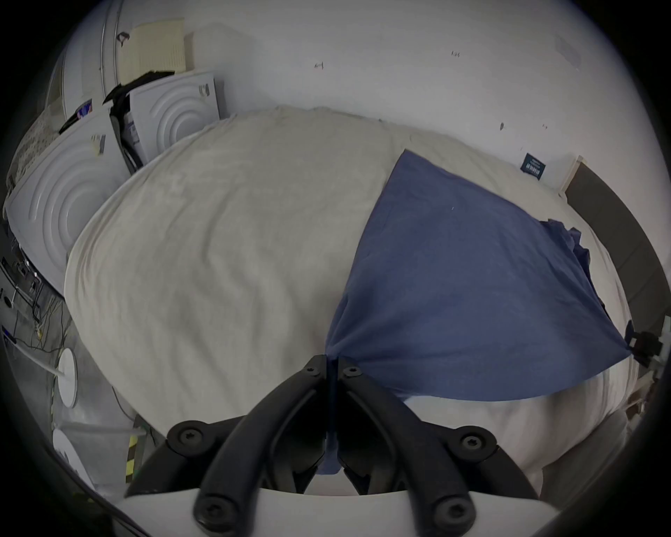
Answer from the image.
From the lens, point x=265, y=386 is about 5.2 in away.
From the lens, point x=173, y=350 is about 5.3 in away.
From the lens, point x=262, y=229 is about 8.9 in away.
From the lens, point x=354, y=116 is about 27.5 in away.
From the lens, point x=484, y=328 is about 6.5 in away.
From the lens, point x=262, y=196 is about 10.6 in away.
